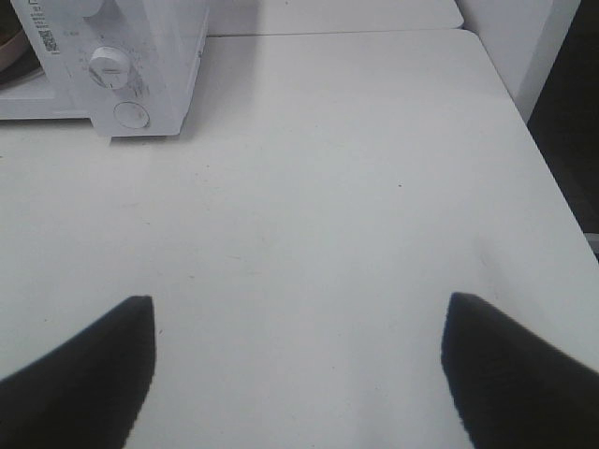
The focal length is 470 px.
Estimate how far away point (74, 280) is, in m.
0.420
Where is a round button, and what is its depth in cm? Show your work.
Position in the image: (132, 116)
Opposite edges: (114, 115), (148, 115)
Apparent size = 148 - 114 = 34 px
Physical size ≈ 3.6 cm
Distance = focal length × physical size / apparent size = 470 × 3.6 / 34 = 49.8 cm
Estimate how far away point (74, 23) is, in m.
0.426
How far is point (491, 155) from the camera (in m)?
0.515
